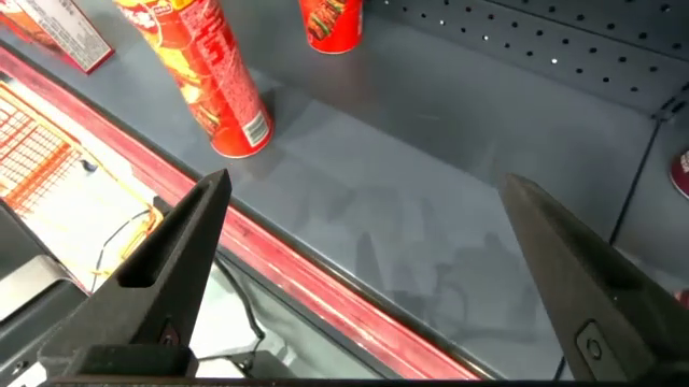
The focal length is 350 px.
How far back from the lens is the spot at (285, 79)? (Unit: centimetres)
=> 42.5 centimetres.
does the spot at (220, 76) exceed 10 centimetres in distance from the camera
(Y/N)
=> Y.
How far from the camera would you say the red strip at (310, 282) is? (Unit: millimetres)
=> 319 millimetres.
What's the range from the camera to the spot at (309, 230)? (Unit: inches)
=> 12.9 inches.
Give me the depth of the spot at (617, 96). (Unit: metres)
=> 0.364 metres.
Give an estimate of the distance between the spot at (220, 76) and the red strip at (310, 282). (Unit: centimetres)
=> 18.9 centimetres.
